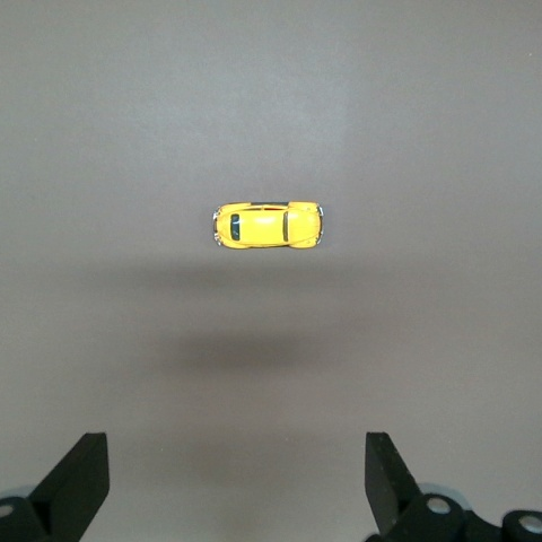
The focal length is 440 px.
Operator: Compared to 2 centimeters, is the yellow beetle car at pixel 251,225 wider?
Robot: yes
Operator: Roughly how long would you say the yellow beetle car at pixel 251,225 is (cm)? Leave out the unit.
Robot: 10.8
Operator: Guess how far the yellow beetle car at pixel 251,225 is from the lens. Answer in cm. Leave out the unit.
Robot: 42.2
